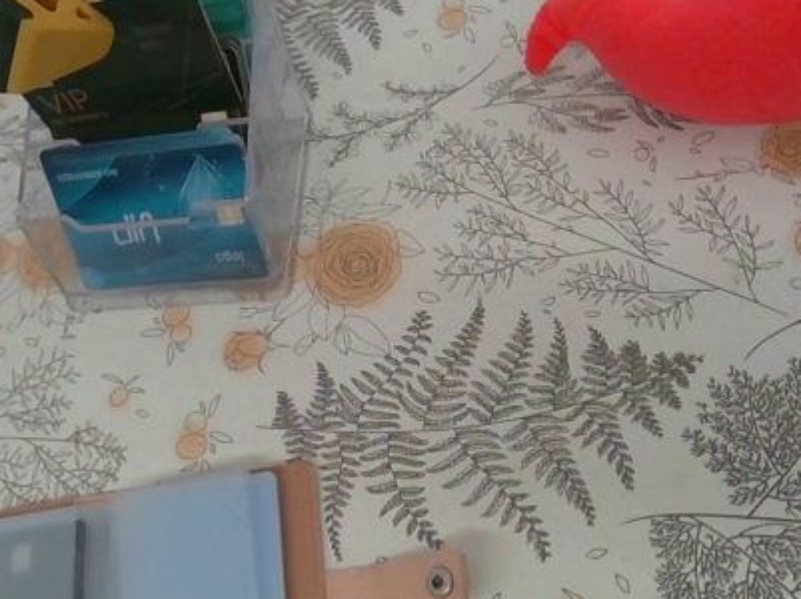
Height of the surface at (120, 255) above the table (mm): 21
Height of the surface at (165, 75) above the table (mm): 62
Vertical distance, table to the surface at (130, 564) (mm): 16
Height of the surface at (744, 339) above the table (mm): 0
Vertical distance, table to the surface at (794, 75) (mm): 37
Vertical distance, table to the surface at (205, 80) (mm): 56
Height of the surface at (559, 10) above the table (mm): 35
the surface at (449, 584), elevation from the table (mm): 16
